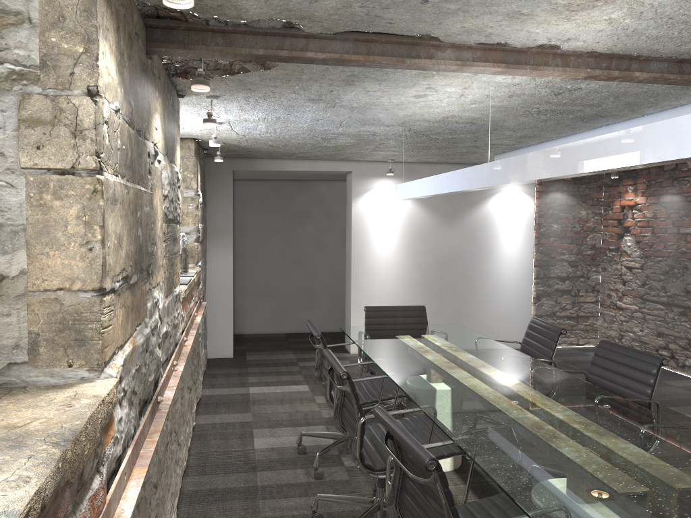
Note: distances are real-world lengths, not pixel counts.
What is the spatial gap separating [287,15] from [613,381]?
2.36 metres

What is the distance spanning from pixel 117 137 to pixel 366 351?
7.29 ft

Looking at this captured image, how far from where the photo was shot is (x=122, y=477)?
144 centimetres

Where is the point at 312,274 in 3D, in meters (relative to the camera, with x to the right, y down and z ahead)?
(-0.44, 0.21, 7.94)

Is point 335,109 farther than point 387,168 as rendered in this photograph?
No

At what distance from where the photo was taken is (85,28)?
1346mm

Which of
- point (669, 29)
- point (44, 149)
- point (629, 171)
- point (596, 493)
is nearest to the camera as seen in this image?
point (44, 149)

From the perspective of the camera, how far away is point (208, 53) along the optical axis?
2.17m

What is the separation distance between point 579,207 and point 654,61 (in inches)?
148

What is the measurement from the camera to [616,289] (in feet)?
18.0

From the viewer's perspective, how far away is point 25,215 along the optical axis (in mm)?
1345

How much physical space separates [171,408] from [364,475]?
123 centimetres

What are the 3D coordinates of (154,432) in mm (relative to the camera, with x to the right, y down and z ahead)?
(-603, 545, 1885)

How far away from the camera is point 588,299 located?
5.93 m

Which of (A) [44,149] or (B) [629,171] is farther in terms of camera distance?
(B) [629,171]

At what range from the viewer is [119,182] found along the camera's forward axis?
156 cm

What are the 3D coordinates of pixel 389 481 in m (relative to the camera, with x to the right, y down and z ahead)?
(0.15, 0.77, 2.08)

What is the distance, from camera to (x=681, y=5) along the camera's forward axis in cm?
189

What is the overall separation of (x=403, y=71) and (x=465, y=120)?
1.37m

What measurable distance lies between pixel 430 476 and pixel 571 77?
171 centimetres

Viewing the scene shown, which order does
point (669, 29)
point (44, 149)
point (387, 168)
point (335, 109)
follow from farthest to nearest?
point (387, 168), point (335, 109), point (669, 29), point (44, 149)

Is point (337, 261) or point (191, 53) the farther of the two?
point (337, 261)

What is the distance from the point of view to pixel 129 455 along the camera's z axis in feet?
5.07
